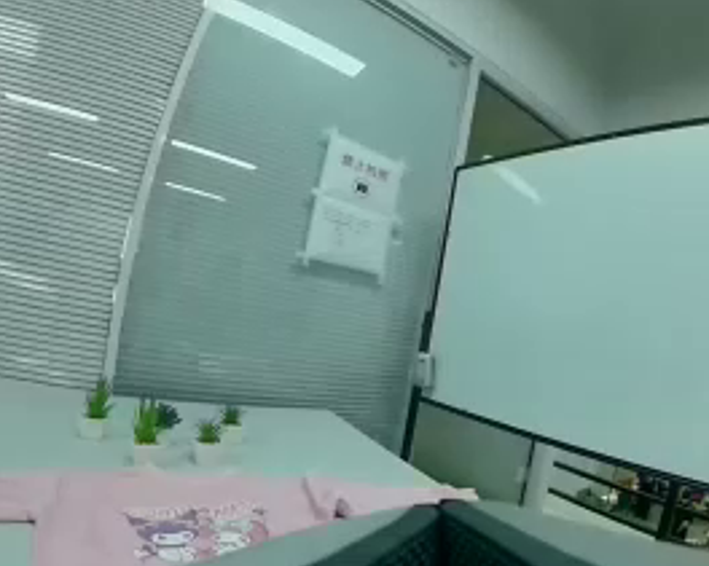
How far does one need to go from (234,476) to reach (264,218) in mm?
865

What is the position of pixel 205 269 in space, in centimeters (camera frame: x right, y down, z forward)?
(-46.6, -4.4, 126.1)

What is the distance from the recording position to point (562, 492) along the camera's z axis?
2079 millimetres

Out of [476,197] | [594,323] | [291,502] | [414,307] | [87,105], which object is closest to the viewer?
[291,502]

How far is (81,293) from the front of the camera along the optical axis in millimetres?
1090

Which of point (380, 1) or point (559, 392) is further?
point (380, 1)

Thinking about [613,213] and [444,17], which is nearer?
[613,213]

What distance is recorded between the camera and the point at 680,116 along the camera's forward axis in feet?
6.135

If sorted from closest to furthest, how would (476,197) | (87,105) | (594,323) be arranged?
(594,323)
(87,105)
(476,197)

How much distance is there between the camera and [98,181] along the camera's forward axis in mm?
1105

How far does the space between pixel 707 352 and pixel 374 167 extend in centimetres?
123.3

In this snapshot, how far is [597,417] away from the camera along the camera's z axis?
34.04 inches

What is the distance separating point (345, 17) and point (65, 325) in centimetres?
142.9

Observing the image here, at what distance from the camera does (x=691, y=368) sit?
0.699m

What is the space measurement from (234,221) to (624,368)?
3.952 ft

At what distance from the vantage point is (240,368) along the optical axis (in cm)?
130.9

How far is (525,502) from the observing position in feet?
6.453

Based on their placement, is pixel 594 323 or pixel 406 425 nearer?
pixel 594 323

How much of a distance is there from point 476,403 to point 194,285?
3.132 ft

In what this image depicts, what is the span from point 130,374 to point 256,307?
1.445ft

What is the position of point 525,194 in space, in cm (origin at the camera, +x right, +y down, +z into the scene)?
(53.6, -29.1, 120.5)

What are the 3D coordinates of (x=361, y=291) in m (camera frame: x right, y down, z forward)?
(0.024, 0.029, 1.509)

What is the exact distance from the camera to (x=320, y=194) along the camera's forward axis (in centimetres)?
141.7
